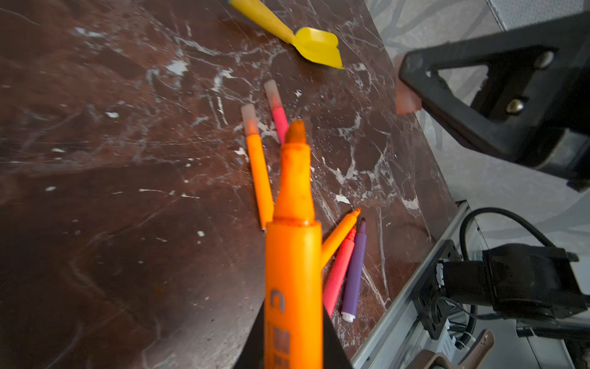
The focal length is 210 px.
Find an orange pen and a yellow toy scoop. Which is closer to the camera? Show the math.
Orange pen: at (293, 343), depth ≈ 4.7 cm
Yellow toy scoop: at (314, 42), depth ≈ 35.1 cm
Compare the depths: 4.7 < 35.1
Answer: orange pen
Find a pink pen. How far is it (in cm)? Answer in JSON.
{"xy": [279, 117], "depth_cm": 25.6}
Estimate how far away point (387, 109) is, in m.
0.47
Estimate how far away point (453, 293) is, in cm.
33.5
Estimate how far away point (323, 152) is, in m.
0.30
